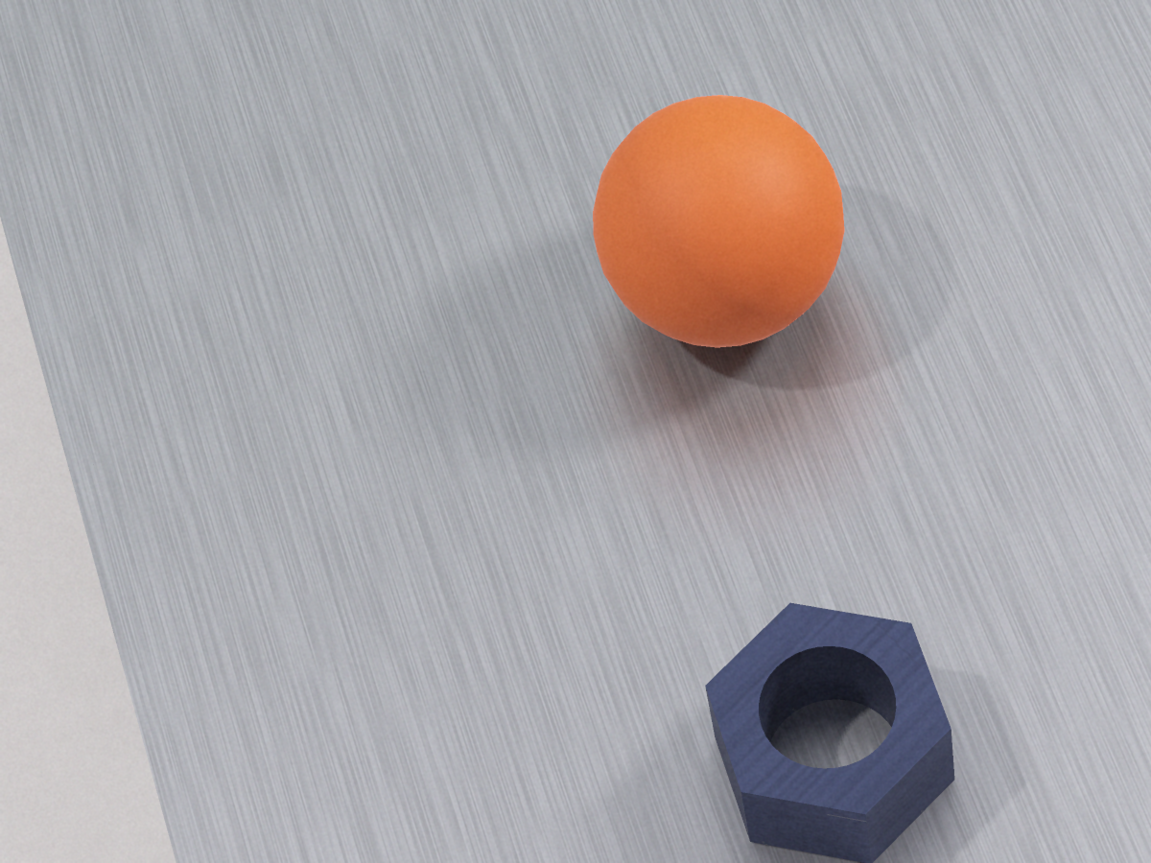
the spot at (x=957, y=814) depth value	57 cm.
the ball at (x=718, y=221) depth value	59 cm.
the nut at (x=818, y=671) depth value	57 cm.
